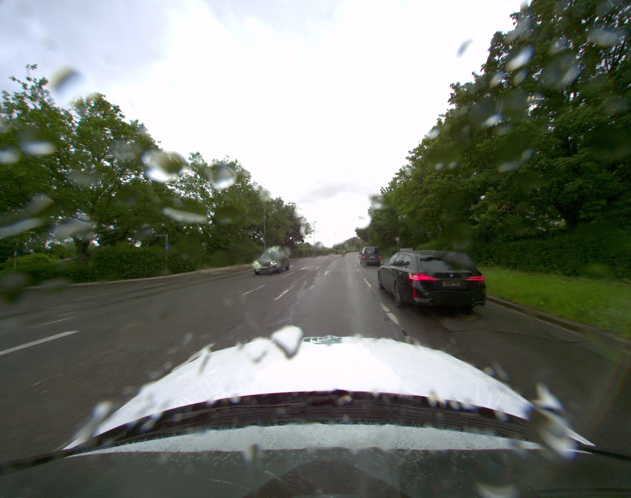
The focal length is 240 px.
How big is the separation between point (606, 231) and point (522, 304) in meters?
6.18

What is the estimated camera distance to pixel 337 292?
860cm

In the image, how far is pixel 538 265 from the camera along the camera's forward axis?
1099 centimetres

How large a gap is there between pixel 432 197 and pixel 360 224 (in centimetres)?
5752

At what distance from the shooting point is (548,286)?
19.2 feet

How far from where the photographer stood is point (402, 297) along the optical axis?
5.08m

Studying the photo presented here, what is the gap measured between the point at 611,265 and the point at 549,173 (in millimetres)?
3887

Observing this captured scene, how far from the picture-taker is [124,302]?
7.87 metres

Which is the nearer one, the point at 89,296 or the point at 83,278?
the point at 89,296

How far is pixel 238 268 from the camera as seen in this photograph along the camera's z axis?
75.8ft

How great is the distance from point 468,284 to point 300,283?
7314mm

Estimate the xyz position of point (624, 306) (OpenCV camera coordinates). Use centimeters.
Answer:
(554, 105, 429)

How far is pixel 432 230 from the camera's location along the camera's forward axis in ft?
96.7

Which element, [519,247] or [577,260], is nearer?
[577,260]

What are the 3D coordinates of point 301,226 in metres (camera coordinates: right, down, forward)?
(-4.39, -5.10, 58.19)

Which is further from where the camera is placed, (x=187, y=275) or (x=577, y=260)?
(x=187, y=275)

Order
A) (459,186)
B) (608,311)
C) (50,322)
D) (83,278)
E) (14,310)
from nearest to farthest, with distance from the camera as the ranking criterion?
1. (608,311)
2. (50,322)
3. (14,310)
4. (459,186)
5. (83,278)

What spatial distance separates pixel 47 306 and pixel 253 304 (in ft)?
23.7

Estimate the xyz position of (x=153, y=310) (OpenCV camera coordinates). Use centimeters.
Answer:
(-448, 167, 633)

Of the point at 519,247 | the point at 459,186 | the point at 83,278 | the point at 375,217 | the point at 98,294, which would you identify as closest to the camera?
the point at 98,294

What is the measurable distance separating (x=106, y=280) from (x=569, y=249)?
2802 cm

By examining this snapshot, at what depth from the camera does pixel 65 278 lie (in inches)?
697

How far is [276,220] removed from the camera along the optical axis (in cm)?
4207
